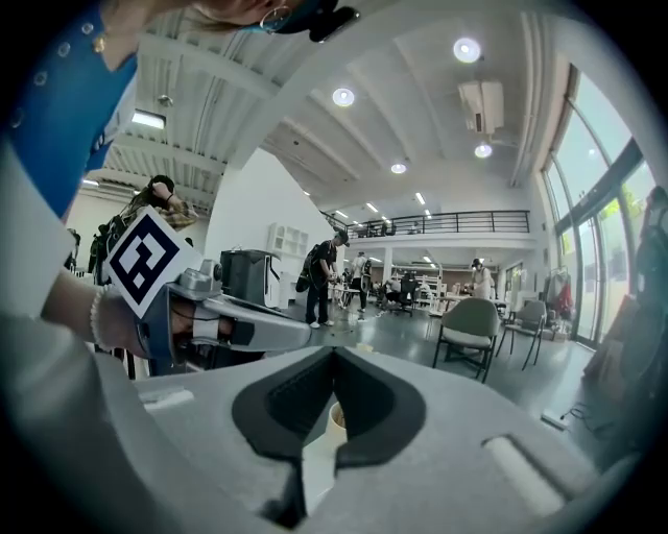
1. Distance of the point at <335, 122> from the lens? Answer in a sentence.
The camera is separated from the point at <335, 122> by 435.3 centimetres.
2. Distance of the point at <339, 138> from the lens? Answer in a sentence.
The camera is separated from the point at <339, 138> by 507.9 centimetres.
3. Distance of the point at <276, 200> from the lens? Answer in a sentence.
The camera is separated from the point at <276, 200> by 343.0 centimetres.
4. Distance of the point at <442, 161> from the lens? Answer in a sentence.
The camera is separated from the point at <442, 161> by 491.6 centimetres.
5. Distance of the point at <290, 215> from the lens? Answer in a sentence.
The camera is separated from the point at <290, 215> by 376.7 centimetres.
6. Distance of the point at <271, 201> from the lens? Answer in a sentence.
The camera is separated from the point at <271, 201> by 334.8 centimetres.
